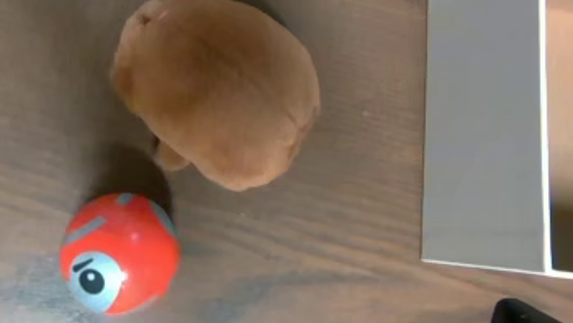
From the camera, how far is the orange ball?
~24.0 cm

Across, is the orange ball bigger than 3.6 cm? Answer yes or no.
Yes

